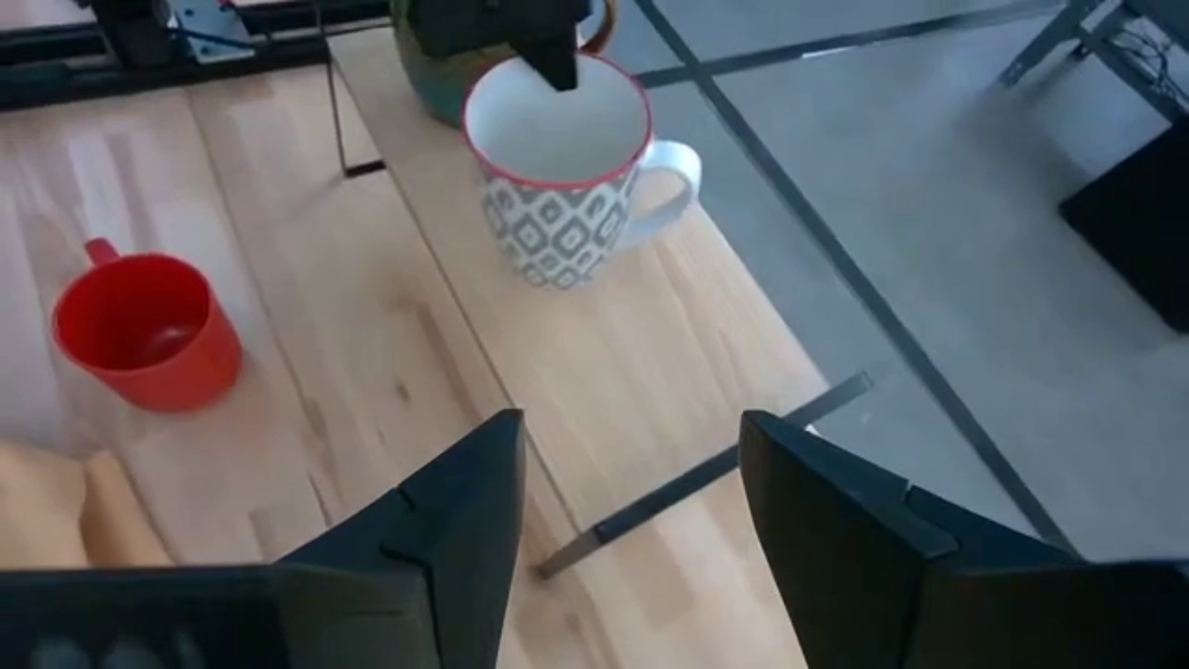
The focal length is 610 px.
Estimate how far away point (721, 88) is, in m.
2.072
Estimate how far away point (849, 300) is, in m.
1.786
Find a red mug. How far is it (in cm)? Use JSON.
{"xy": [142, 326], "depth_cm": 42.4}
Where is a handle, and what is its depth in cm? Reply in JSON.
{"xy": [671, 157], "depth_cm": 28.0}
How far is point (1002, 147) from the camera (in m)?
2.330
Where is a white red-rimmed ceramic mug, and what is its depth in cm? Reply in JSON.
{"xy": [567, 147], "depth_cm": 30.1}
